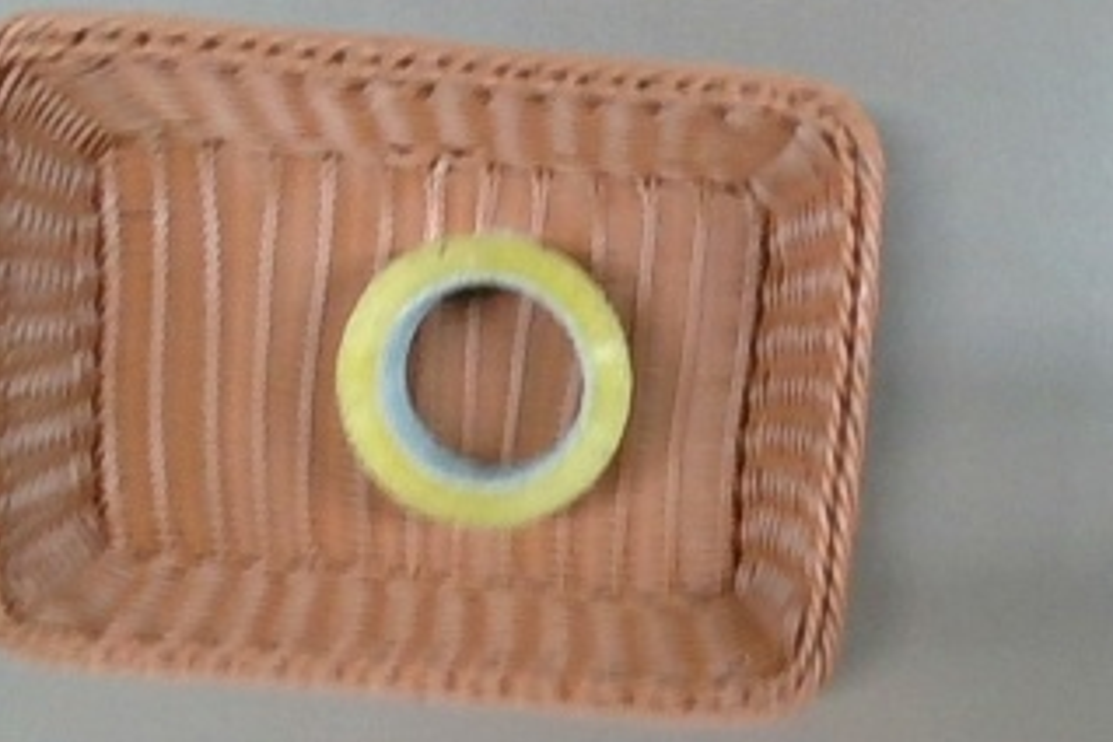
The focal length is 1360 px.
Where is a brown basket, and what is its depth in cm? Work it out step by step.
Pixel: (183, 194)
Endpoints: (373, 686), (429, 44)
Apparent span = sqrt((429 - 373)**2 + (686 - 44)**2) = 644 px
True span ~ 24.4 cm
Depth = focal length * true span / apparent span = 1360 * 24.4 / 644 = 51.5 cm
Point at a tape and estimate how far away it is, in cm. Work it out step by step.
Pixel: (442, 484)
Endpoints: (337, 379), (631, 379)
Apparent span = 631 - 337 = 294 px
True span ~ 11.5 cm
Depth = focal length * true span / apparent span = 1360 * 11.5 / 294 = 53.2 cm
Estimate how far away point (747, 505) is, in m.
0.571
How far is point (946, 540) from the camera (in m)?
0.586
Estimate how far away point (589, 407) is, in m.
0.537
